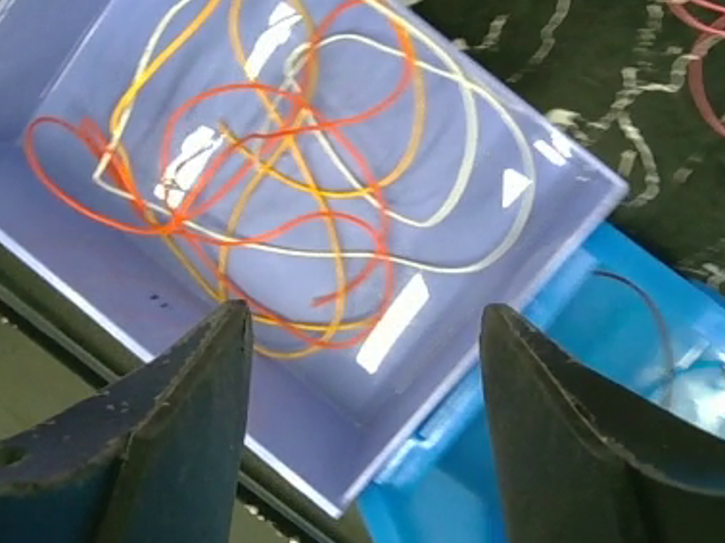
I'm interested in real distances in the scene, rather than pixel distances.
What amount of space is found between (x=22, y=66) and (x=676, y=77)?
0.28 metres

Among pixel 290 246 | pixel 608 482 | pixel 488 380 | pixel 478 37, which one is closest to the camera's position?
pixel 608 482

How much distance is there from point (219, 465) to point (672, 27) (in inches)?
11.21

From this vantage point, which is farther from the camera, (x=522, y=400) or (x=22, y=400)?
(x=22, y=400)

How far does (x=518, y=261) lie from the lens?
1.035ft

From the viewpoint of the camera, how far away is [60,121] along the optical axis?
353 mm

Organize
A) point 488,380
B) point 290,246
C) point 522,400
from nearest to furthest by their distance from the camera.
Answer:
point 522,400 → point 488,380 → point 290,246

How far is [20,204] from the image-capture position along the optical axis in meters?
0.32

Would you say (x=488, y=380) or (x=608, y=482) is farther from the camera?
(x=488, y=380)

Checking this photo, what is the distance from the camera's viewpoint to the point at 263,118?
0.34m

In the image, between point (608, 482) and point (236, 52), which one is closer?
point (608, 482)

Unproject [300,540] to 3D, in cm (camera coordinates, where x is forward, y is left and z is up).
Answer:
(38.2, 3.1, -13.3)

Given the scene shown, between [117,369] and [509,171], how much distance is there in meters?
0.22

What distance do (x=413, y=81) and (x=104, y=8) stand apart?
0.15 metres

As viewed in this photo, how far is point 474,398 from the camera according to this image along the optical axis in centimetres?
30.2

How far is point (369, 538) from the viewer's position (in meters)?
0.38

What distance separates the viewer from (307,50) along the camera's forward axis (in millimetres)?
331

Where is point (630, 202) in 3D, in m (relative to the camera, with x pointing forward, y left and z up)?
(0.332, -0.120, 0.031)

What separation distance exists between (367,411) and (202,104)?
6.39 inches

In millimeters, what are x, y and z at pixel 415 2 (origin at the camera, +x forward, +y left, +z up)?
(328, -23, 120)

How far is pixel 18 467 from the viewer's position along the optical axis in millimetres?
73

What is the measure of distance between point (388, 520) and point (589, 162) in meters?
0.16

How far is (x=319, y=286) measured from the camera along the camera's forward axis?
352 millimetres
